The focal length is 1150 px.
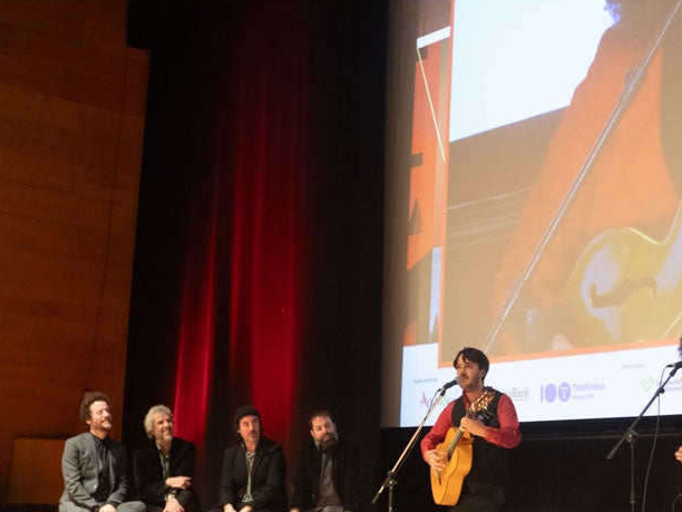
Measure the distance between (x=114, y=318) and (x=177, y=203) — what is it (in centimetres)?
116

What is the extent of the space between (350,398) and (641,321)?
2240 mm

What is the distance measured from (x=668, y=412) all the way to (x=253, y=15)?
189 inches

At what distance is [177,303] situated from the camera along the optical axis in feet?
29.8

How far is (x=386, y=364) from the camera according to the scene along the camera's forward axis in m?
7.09

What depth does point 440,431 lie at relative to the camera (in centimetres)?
530

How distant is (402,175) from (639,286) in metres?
2.16

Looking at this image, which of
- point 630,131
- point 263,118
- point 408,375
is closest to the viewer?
point 630,131

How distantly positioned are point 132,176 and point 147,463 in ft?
11.6

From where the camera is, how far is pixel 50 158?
9500mm

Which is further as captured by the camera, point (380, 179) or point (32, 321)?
point (32, 321)

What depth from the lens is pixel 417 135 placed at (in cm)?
712

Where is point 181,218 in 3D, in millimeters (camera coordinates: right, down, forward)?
(-1258, -301, 9249)

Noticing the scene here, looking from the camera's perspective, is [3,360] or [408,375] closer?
[408,375]

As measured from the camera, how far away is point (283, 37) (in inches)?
327

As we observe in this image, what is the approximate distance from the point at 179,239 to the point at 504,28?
365 cm

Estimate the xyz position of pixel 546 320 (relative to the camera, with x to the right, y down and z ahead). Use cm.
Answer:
(107, 34, 591)

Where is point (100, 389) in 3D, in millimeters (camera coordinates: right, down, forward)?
(-1933, 1084, 9522)

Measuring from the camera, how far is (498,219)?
20.8ft

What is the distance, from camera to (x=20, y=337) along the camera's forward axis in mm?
9189

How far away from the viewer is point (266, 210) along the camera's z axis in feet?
26.9

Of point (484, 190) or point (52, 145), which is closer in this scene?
point (484, 190)

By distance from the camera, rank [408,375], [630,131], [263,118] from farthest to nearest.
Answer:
[263,118] → [408,375] → [630,131]
